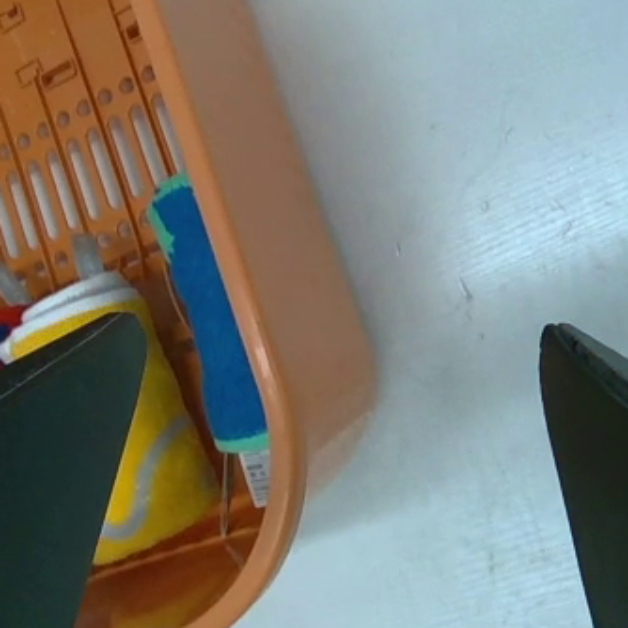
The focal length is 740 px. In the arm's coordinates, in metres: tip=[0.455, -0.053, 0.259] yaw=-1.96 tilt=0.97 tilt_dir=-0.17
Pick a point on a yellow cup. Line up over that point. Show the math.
Yellow cup: at (164, 491)
Where the gripper would land: (504, 307)
Error right in the picture ≈ -0.150 m
Error up in the picture ≈ -0.087 m
Picture right, in the arm's axes = (cos(yaw), sin(yaw)) = (cos(-1.96), sin(-1.96)) = (-0.379, -0.925)
Picture up, in the arm's axes = (-sin(yaw), cos(yaw)) = (0.925, -0.379)
Move = error right × picture right + error up × picture up = -0.150 × (-0.379, -0.925) + (-0.087) × (0.925, -0.379) = (-0.024, 0.172) m
New position = tip + move = (0.455, -0.053) + (-0.024, 0.172) = (0.431, 0.119) m
Length of the move = √((-0.024)² + 0.172²) = 0.174 m
Lined up before the move (within 0.02 m)? 0.174 ≥ 0.02, so no
